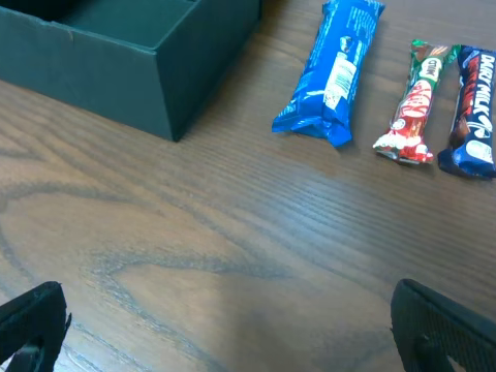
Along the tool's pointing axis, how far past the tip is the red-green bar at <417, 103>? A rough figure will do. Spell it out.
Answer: One hundred sixty millimetres
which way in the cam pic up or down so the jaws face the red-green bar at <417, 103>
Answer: Up
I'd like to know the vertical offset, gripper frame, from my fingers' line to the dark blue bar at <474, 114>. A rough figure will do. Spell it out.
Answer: Up twenty-two millimetres
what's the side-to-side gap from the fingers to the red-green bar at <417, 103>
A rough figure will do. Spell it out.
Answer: Right one hundred thirty-two millimetres
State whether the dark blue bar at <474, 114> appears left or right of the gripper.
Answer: Right
